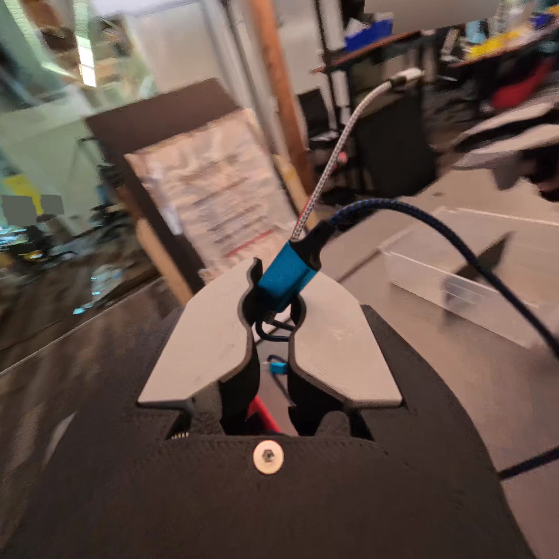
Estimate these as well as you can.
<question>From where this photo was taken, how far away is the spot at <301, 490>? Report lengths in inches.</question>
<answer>1.8</answer>
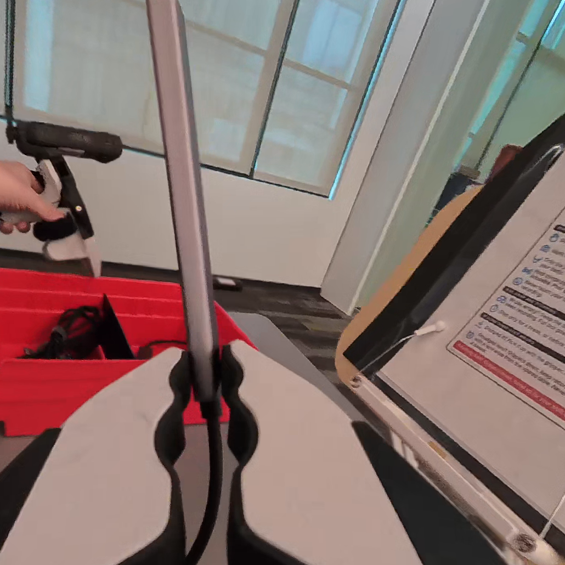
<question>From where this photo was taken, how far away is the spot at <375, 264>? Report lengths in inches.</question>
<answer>152.9</answer>
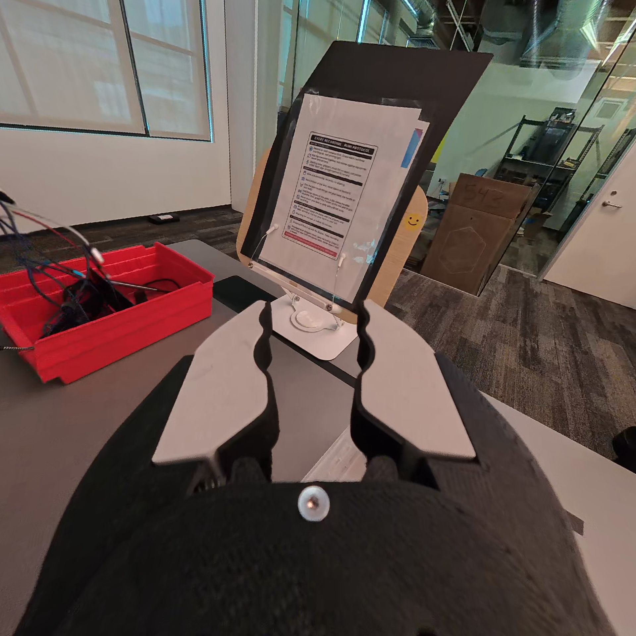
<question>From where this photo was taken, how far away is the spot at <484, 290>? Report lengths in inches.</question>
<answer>107.2</answer>
